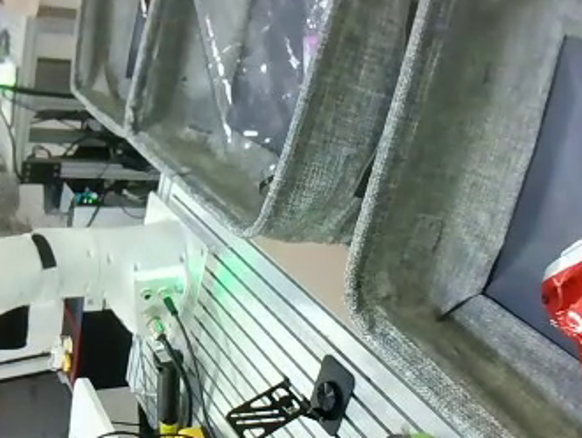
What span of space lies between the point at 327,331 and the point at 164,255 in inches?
14.00

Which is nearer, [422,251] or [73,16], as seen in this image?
[422,251]

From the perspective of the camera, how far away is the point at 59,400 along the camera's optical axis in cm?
372.1

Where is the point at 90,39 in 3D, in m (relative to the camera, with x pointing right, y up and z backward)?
(-0.278, 0.261, -0.862)

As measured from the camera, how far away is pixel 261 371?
84.2cm

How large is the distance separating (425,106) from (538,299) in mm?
125

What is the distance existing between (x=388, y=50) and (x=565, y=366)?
211mm

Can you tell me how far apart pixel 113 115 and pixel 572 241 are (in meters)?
0.57

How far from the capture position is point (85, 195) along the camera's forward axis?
2570mm

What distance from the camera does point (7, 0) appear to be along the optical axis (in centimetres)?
221.4

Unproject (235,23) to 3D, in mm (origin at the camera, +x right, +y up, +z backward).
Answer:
(-50, 190, -604)

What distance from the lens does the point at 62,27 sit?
87.67 inches

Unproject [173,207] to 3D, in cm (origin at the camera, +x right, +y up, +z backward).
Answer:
(-19.6, 2.1, -106.9)

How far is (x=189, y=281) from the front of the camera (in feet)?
3.26

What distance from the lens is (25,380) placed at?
373.9 centimetres

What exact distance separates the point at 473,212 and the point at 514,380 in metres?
0.10

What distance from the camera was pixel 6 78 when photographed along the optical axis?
2123 millimetres

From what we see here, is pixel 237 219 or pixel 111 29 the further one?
pixel 111 29

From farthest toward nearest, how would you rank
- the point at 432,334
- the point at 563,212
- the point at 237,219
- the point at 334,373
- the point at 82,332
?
the point at 82,332, the point at 334,373, the point at 237,219, the point at 432,334, the point at 563,212

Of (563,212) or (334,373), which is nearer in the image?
(563,212)

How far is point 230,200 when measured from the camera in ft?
1.55

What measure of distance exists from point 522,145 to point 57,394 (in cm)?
392.2

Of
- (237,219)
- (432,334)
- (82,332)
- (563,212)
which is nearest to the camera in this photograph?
(563,212)
